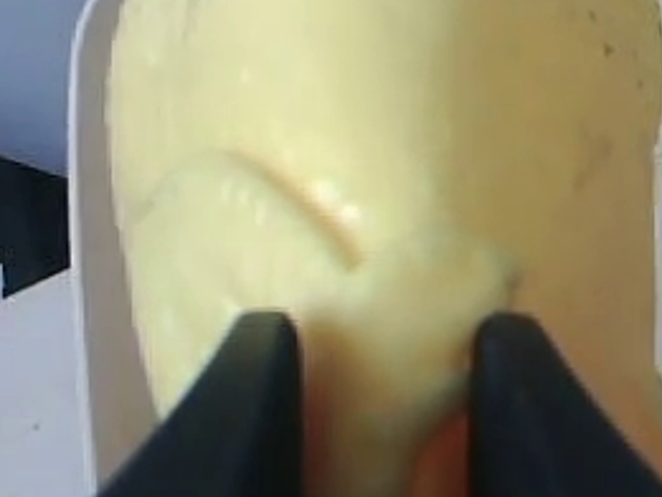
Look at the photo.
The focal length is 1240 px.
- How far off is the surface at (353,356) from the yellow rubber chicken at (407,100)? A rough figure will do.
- Close to 2cm.
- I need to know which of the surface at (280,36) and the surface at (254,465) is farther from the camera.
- The surface at (280,36) is farther.
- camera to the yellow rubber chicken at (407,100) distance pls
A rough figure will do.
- That's 11cm.
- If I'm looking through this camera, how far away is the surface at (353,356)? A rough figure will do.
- I'd estimate 11cm.
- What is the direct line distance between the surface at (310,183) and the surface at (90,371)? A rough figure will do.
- I get 13cm.
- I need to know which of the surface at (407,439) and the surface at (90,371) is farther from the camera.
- The surface at (90,371) sits farther back.
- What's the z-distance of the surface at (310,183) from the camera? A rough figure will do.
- 11cm or so.
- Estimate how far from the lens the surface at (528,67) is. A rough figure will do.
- Roughly 12cm.
